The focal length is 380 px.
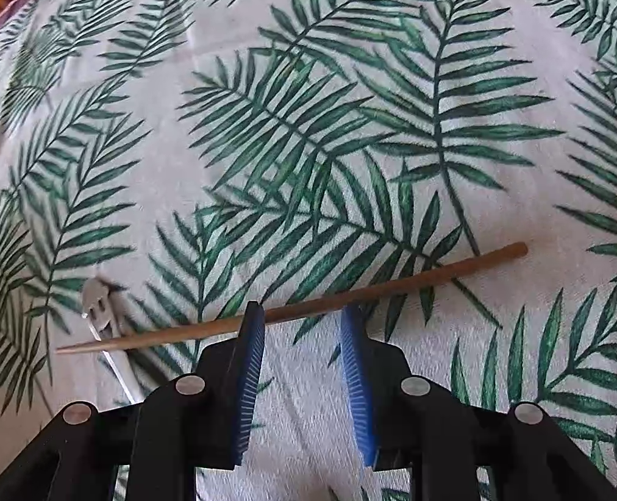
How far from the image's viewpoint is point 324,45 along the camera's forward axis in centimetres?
16.6

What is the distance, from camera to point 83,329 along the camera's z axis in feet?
0.506

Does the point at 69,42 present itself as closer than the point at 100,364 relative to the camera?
No

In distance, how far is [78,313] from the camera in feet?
0.515

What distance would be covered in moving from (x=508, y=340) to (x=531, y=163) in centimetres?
7.0

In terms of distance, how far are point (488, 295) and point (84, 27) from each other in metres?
0.343

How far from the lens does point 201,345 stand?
14.0 cm

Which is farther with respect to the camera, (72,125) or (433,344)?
(72,125)

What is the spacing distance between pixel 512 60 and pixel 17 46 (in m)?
0.461

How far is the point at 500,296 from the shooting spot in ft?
0.395

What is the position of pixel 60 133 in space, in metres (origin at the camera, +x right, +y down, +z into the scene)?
(-0.163, -0.073, 0.198)

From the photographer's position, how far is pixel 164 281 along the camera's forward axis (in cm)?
15.1

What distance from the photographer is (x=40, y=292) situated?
167 mm

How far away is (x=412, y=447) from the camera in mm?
67

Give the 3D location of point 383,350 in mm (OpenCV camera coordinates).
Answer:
(20, 27, 97)

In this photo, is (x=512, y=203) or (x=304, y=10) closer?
(x=512, y=203)

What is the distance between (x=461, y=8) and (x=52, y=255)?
0.257 m

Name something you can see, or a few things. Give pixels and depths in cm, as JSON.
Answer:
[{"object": "leaf-printed cloth", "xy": [365, 86], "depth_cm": 15.6}]
